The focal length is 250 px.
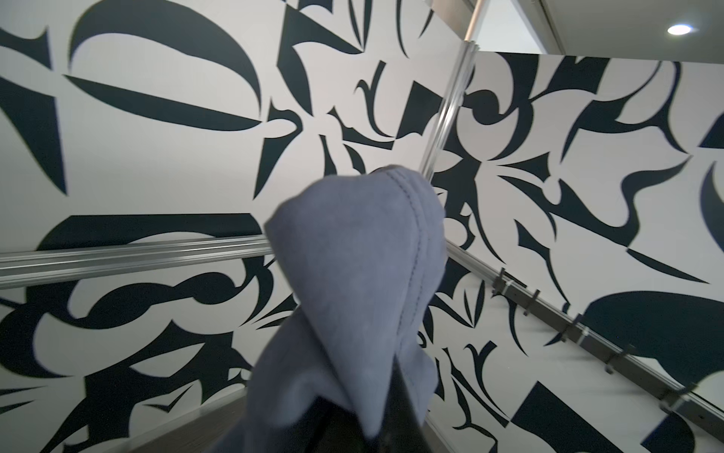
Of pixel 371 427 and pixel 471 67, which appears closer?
pixel 371 427

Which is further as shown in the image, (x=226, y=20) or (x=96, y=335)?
(x=96, y=335)

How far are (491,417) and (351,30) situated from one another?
2.977 feet

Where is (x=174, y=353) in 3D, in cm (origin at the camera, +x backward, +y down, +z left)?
(-51.5, 25.8, 39.6)

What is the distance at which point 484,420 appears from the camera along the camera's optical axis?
0.669 metres

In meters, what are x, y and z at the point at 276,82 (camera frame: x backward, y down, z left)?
(-0.431, -0.217, 0.157)

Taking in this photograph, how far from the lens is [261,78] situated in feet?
1.361

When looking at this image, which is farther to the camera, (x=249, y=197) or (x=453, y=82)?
(x=453, y=82)

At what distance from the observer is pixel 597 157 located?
1.703 ft

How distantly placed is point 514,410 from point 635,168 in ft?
1.858

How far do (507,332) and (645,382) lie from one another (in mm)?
233

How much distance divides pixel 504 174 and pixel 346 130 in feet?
1.344

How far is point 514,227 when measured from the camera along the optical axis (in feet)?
2.054

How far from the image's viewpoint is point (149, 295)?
44.2cm

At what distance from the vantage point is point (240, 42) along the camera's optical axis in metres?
0.379

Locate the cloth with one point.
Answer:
(353, 282)

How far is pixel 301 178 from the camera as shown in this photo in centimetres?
53.4

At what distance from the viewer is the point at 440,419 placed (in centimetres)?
75.9
